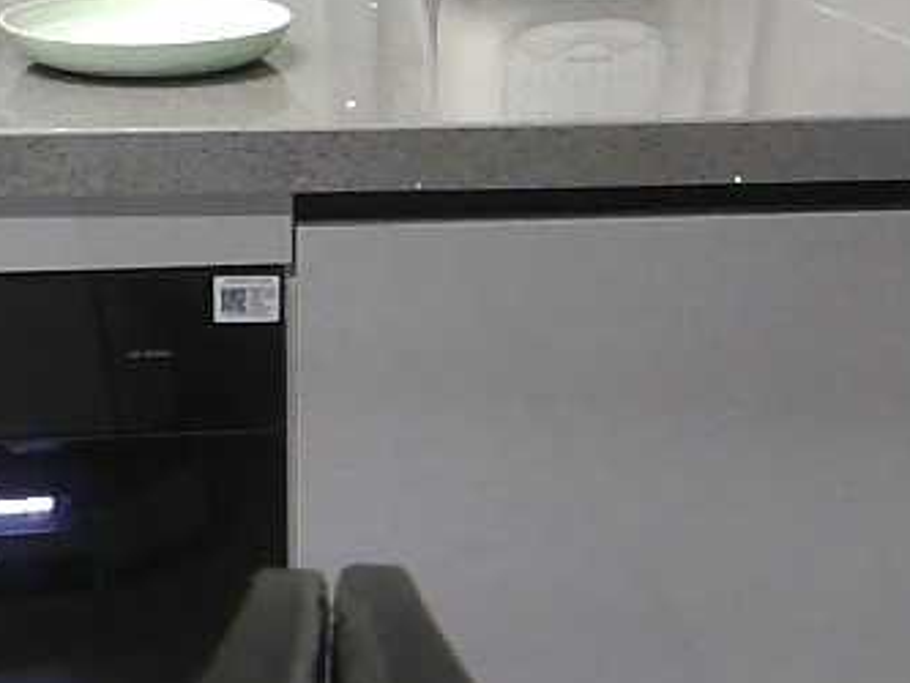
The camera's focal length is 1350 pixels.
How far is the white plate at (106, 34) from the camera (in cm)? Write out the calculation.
True span ≈ 17.6 cm
Endpoints: (6, 34), (282, 34)
Span in the image = 282 - 6 = 276 px
Distance = focal length · true span / span in the image = 1350 · 17.6 / 276 = 86.1 cm
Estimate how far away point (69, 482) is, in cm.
85.4
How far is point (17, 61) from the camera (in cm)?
91.2
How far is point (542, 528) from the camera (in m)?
0.895
